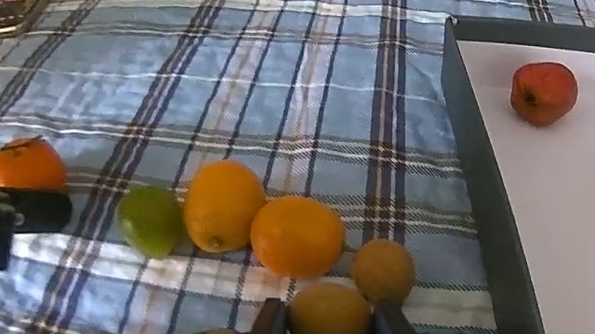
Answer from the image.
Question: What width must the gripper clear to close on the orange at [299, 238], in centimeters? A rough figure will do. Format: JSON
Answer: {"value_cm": 3}

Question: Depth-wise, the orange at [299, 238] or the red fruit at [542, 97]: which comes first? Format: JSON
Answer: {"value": "orange"}

